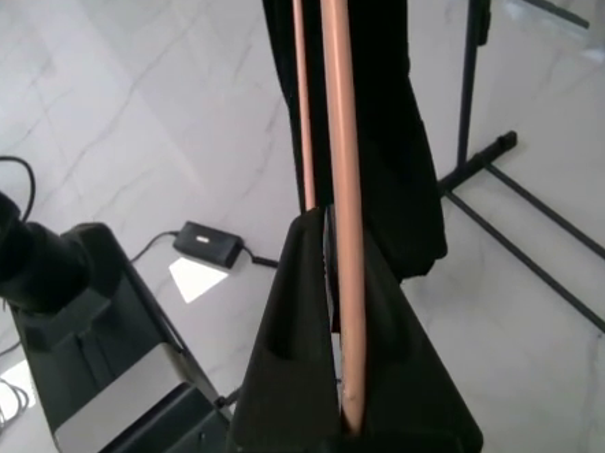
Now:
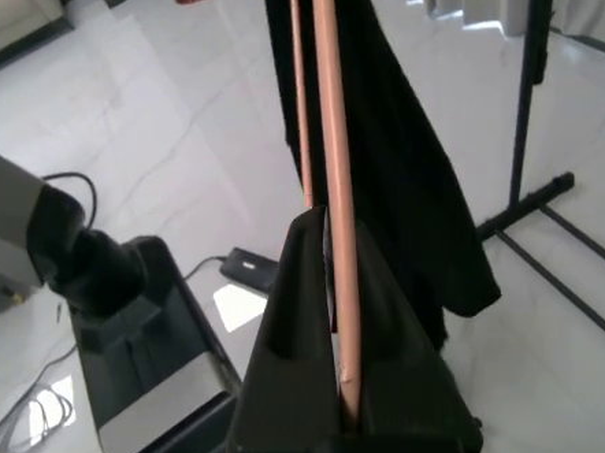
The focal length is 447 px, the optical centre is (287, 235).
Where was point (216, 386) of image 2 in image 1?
[175, 378]
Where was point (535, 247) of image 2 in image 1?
[482, 205]
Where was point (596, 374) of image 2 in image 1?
[538, 323]
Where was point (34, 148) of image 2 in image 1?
out of view
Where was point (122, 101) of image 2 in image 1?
[54, 69]
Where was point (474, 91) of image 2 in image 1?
[420, 50]
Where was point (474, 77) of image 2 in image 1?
[420, 36]
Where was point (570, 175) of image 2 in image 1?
[513, 134]
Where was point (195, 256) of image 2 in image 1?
[146, 234]
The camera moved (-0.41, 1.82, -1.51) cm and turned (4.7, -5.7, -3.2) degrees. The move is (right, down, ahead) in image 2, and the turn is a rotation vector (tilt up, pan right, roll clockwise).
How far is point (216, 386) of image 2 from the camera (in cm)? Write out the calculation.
Match in image 1: (175, 378)
Lens distortion: small
Corrected for the turn = (175, 378) rotated by (-4.7, 5.7, 3.2) degrees = (210, 411)
Shift in y = 411 - 386 = 25 px
Pixels from centre = 411 - 235 = 176 px
Depth = (focal length × move down - pixels from centre × move ahead) / shift = (447 × 1.82 - 176 × (-1.51)) / 25 = (813.54 - (-265.76)) / 25 = 1079.3 / 25 = 43.2 cm
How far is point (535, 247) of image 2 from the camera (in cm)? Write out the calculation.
Match in image 1: (482, 205)
Lens distortion: small
Corrected for the turn = (482, 205) rotated by (-4.7, 5.7, 3.2) degrees = (538, 254)
Shift in y = 254 - 247 = 7 px, too small to triangulate
Depth ≈ 117.6 cm
